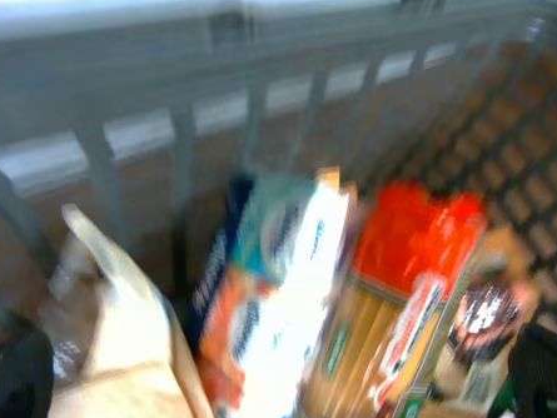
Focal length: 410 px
What's the z-distance of the spot at (68,89) from the camera, in millimeters? A rough figure will do. Don't use digits.
Answer: one hundred thirty-seven millimetres
Camera distance of the spot at (38,71), in millimeters? A rough figure will do. Don't use digits.
Answer: one hundred twenty-nine millimetres
i need the depth for the spot at (153,298)
Use millimeters. A rough figure will do. Don't use digits.
Answer: one hundred ninety-nine millimetres
Estimate how far the spot at (194,388) lies from the spot at (1,197) in the physical scene. Use millimeters. A rough figure will do. Don't use digits.
Answer: one hundred seventeen millimetres
Is distance camera to the spot at (14,56) smaller than 300 millimetres? Return a boolean.
Answer: true
